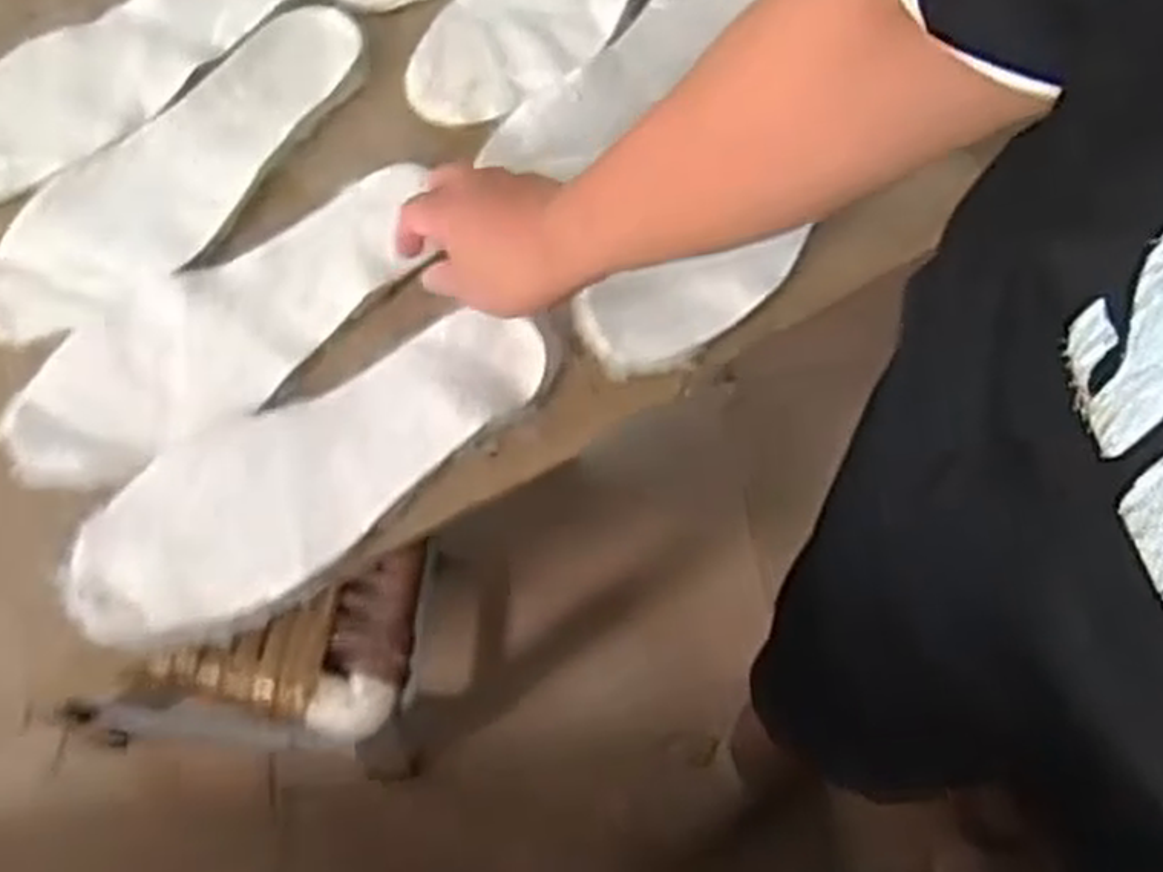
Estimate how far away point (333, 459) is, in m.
0.617
